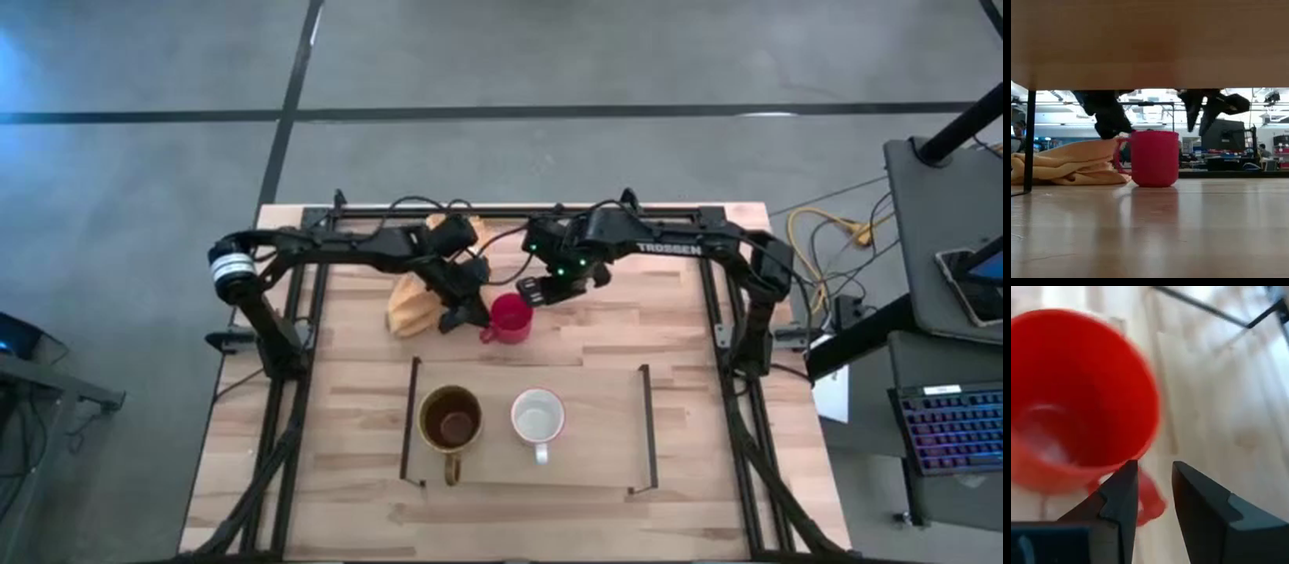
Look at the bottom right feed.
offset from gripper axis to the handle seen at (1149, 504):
0.1 inches to the left / 0.9 inches down
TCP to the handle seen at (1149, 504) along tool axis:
0.3 inches
